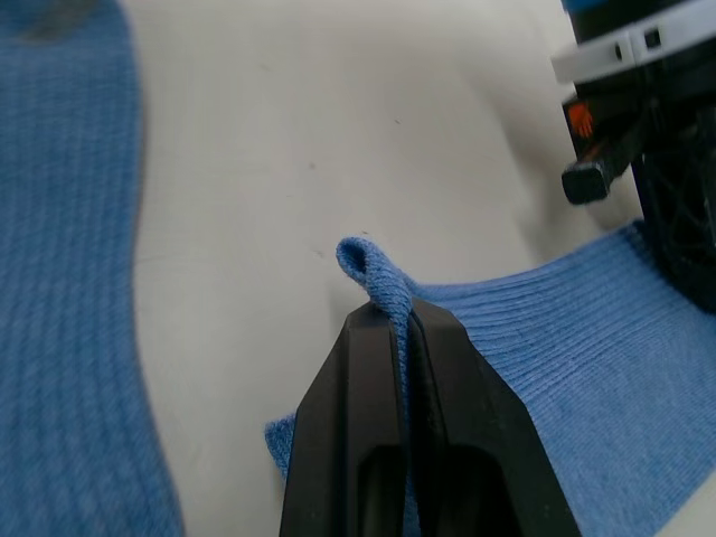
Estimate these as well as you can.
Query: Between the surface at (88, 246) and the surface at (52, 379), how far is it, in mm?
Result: 32 mm
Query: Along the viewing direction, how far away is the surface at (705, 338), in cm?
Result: 15.8 cm
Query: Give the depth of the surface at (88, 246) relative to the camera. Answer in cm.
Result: 10.5 cm
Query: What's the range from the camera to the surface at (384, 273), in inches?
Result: 3.6 in
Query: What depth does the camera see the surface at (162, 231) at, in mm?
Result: 115 mm
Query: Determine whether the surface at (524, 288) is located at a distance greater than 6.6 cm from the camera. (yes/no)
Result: yes
